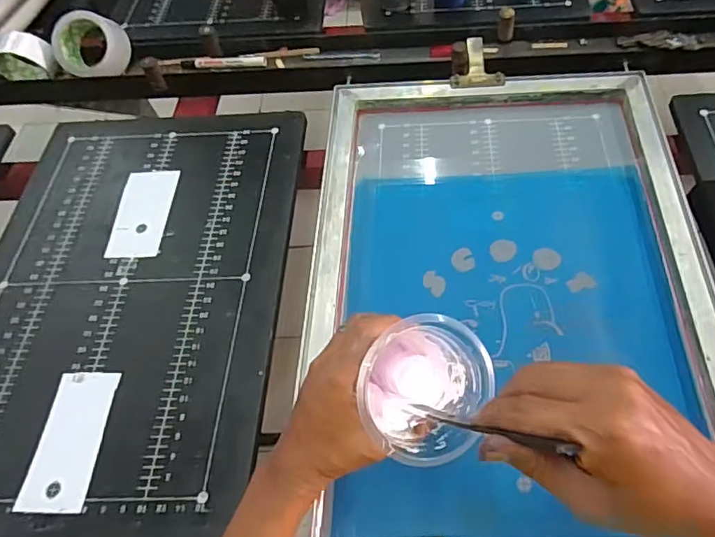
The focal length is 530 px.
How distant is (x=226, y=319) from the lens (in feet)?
2.244

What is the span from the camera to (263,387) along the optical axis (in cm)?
63.0

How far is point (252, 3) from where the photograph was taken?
3.351 feet

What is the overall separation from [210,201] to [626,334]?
578 mm

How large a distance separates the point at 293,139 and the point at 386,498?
51.2cm

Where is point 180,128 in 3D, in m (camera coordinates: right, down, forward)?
(-0.287, -0.234, 0.902)

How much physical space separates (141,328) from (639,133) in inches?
27.85

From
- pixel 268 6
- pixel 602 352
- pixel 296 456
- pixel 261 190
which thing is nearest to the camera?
pixel 296 456

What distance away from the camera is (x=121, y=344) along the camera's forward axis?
0.691m

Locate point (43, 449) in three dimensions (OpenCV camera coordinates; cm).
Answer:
(-33.5, 19.3, 64.2)

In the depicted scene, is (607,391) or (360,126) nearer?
(607,391)

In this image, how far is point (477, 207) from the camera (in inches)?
27.69

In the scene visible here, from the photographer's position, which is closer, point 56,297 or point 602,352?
point 602,352

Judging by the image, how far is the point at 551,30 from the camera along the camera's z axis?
0.835 metres

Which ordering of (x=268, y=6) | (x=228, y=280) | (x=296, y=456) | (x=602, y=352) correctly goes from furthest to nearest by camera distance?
1. (x=268, y=6)
2. (x=228, y=280)
3. (x=602, y=352)
4. (x=296, y=456)

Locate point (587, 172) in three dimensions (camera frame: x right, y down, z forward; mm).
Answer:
(320, -134, 698)

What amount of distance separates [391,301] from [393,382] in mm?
242

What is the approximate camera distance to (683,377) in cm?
55.8

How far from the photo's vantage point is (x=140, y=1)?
105.2cm

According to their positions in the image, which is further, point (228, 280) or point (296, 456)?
point (228, 280)

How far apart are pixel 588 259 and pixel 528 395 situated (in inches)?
16.76

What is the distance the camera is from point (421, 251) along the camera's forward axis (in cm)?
68.7

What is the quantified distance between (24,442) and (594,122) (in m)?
0.825
